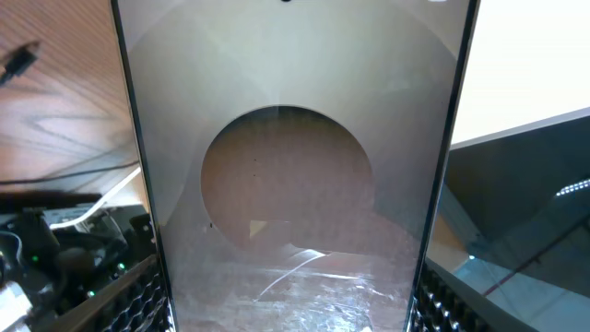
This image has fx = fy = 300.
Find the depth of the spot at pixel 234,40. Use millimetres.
66 millimetres
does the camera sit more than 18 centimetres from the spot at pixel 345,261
nope
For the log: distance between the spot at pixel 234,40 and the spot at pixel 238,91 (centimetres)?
1.1 centimetres
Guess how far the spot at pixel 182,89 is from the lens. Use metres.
0.070 metres
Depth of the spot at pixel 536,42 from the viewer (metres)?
0.403 metres
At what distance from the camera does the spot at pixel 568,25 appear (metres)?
0.359 metres
